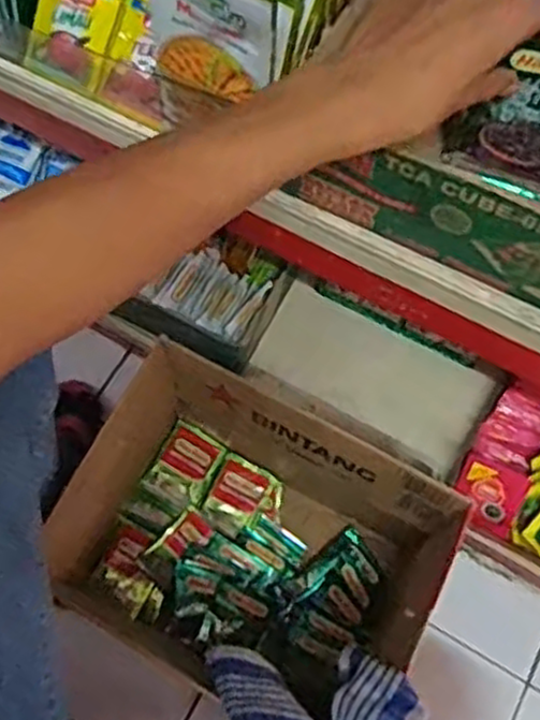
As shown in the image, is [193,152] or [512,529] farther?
[512,529]

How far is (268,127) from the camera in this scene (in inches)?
14.57

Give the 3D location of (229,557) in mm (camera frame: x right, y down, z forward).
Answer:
(-48, 227, 895)

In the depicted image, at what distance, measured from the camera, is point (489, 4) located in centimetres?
39.4

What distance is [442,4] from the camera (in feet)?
1.291

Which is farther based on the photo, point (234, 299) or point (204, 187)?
point (234, 299)

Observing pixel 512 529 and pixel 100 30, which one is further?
pixel 512 529

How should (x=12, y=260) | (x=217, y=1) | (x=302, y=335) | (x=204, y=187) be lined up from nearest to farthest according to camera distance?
(x=12, y=260) < (x=204, y=187) < (x=217, y=1) < (x=302, y=335)

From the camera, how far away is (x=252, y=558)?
899mm

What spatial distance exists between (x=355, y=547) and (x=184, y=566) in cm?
19.8

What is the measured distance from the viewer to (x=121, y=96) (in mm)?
553

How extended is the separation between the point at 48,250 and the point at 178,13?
18.4 cm

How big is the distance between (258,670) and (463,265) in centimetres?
35.9

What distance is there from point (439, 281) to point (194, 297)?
42.2 cm

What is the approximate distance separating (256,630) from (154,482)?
201 millimetres

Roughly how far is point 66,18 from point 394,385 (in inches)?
22.41

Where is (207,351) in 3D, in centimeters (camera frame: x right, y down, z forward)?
(-7.3, -1.0, 88.4)

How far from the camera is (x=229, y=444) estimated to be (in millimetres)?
938

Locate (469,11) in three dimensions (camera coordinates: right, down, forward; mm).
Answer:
(99, -175, 390)

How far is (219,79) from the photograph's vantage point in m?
0.459

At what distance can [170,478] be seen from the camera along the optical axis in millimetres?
907

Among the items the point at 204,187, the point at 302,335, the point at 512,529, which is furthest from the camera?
the point at 302,335

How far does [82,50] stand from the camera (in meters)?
0.539
